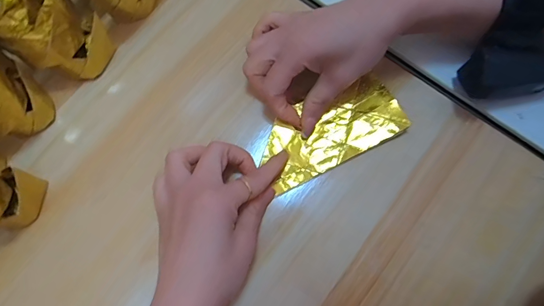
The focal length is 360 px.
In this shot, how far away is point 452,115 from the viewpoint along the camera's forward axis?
299 millimetres

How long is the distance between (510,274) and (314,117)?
185mm

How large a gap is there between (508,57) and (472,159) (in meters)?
0.082

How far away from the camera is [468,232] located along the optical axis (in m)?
0.276

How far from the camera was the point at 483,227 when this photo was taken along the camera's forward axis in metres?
0.278

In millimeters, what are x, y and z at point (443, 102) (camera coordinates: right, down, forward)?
(145, -43, 302)

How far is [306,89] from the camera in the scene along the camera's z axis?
29.9 cm

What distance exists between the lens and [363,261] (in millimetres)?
265

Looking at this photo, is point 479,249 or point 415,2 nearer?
point 415,2

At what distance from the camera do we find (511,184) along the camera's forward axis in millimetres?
286

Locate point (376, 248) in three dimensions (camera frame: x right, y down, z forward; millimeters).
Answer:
(79, 72, 269)

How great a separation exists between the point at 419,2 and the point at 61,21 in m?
0.260

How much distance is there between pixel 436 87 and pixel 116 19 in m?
0.289

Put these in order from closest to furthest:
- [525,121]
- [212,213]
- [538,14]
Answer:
[212,213]
[538,14]
[525,121]

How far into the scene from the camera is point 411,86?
12.13 inches

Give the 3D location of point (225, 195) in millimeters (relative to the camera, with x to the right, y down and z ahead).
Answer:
(-30, 28, 234)

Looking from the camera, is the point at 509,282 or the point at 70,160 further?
the point at 70,160

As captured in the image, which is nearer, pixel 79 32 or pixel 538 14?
pixel 538 14

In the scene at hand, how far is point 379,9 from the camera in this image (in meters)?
0.243

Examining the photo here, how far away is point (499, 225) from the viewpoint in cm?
27.8

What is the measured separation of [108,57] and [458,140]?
305mm

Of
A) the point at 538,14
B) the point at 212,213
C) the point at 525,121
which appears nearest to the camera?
the point at 212,213

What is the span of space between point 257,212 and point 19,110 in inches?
7.76
